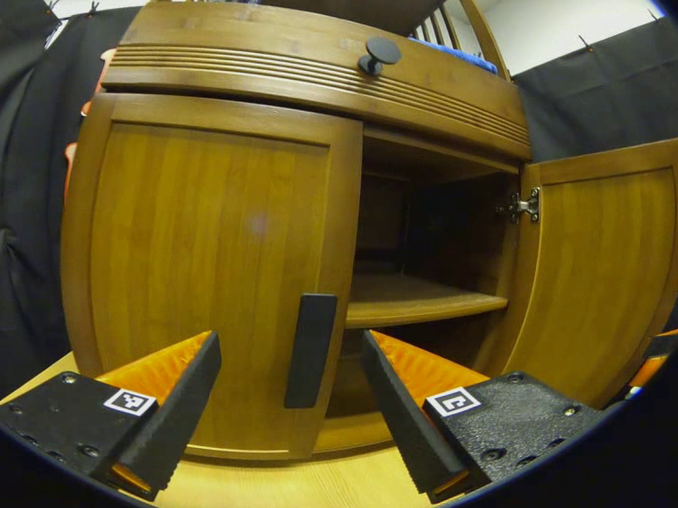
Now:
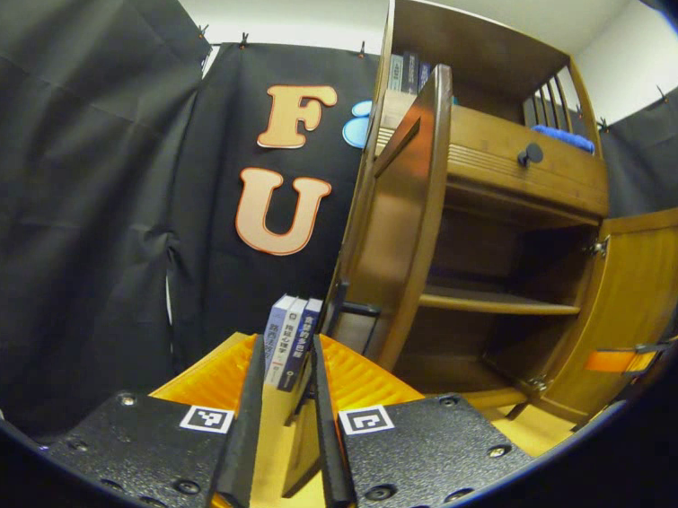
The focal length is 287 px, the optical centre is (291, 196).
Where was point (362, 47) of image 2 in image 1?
hidden
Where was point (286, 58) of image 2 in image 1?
[126, 21]
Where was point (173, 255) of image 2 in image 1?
[15, 253]
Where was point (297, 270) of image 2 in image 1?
hidden
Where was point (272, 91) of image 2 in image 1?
[105, 56]
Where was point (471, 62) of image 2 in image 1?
out of view
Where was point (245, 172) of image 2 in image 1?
[69, 149]
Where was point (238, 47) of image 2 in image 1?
[85, 16]
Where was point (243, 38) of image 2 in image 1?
[93, 6]
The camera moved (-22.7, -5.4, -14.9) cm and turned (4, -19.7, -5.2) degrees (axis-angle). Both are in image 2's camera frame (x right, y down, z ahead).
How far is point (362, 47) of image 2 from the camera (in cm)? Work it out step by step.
Match in image 1: hidden, so can't triangulate
Estimated depth ≈ 106.2 cm
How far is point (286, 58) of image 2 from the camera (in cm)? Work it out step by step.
Match in image 1: (126, 21)
Lens distortion: too large to triangulate
Estimated depth ≈ 109.3 cm
